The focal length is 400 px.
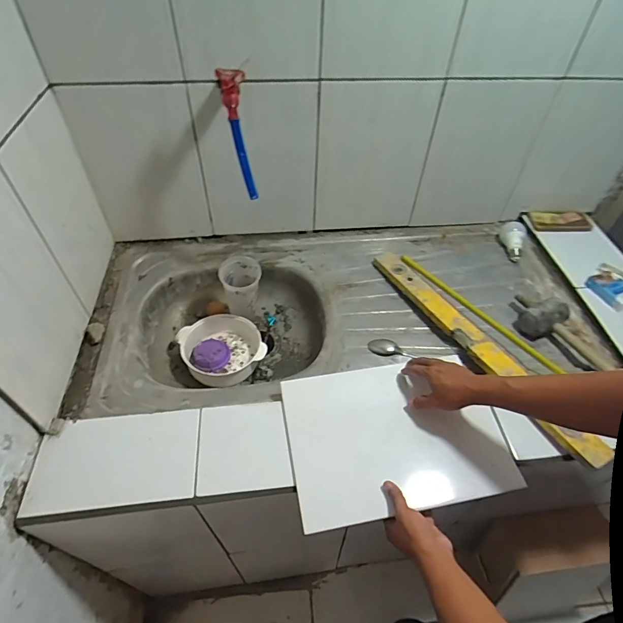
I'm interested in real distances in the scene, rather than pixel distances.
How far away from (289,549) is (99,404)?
75.5cm

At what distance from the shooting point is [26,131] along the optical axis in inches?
25.68

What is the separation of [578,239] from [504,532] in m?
0.749

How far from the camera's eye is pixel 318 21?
0.675 meters

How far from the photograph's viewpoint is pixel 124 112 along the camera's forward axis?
77.4 centimetres

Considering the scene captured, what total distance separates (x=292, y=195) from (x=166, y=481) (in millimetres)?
691

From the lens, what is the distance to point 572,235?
1.049 metres

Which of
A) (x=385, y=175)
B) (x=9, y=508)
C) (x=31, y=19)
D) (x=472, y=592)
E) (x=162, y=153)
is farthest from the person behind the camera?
(x=385, y=175)

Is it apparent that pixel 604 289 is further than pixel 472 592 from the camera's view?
Yes

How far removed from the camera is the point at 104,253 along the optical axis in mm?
924

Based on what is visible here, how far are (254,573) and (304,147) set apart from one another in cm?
114.8

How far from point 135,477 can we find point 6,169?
1.623ft

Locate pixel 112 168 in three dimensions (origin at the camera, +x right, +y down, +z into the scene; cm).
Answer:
(-42.7, -30.5, 86.2)

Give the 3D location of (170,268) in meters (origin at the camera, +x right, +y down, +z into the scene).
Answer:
(-0.337, -0.103, 0.965)

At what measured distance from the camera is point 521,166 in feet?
3.372

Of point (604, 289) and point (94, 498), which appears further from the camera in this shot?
point (604, 289)

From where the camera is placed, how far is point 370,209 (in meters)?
1.062

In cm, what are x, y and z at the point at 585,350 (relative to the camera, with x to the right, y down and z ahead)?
(55.1, 7.9, 81.0)

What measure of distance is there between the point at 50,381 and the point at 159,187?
0.473 meters

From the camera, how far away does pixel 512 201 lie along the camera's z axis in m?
1.095

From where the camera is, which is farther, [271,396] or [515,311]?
[515,311]

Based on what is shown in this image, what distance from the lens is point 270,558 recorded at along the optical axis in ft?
3.787

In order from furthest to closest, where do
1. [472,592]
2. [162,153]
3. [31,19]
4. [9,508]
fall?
1. [162,153]
2. [31,19]
3. [9,508]
4. [472,592]
